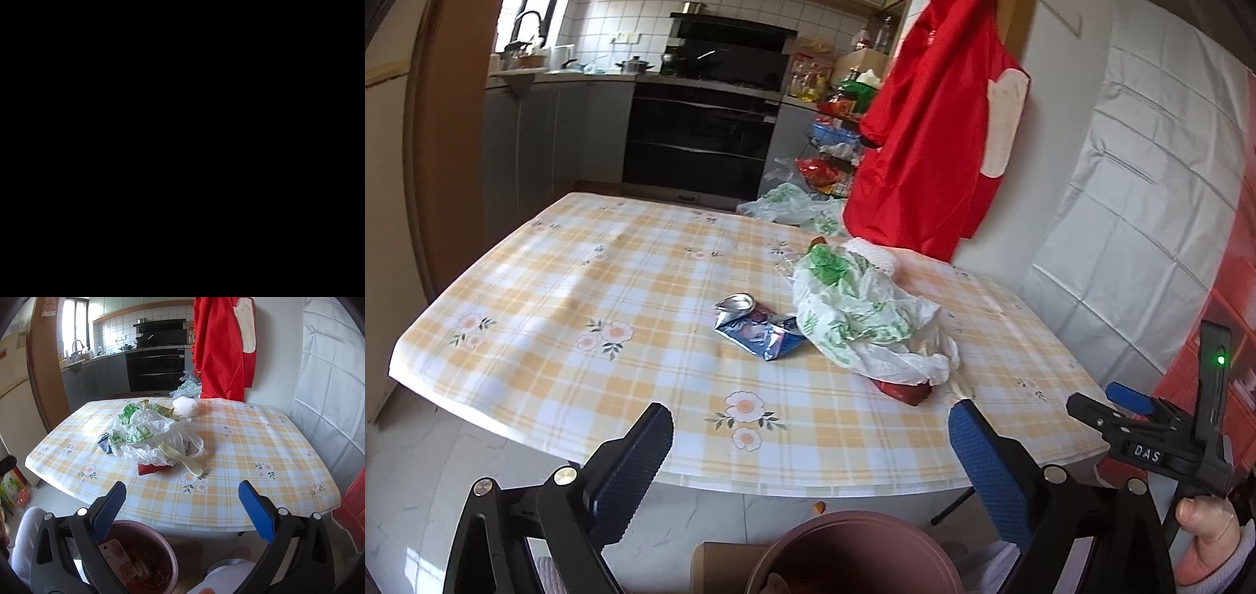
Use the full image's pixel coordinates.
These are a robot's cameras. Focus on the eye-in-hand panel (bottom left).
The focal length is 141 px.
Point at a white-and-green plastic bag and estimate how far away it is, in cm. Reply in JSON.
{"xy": [145, 432], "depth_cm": 30.4}
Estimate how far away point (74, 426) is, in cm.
51.3
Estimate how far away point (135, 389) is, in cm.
209.7
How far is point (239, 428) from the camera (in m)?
0.468
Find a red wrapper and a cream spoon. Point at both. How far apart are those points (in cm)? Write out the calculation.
Red wrapper: pixel (150, 468), depth: about 29.0 cm
Cream spoon: pixel (182, 459), depth: about 31.5 cm
Difference across the image: about 7.0 cm
Depth difference = 31.5 - 29.0 = 2.5 cm
Distance = sqrt(difference across the image^2 + depth difference^2) = sqrt(7.0^2 + 2.5^2) = 7.4 cm
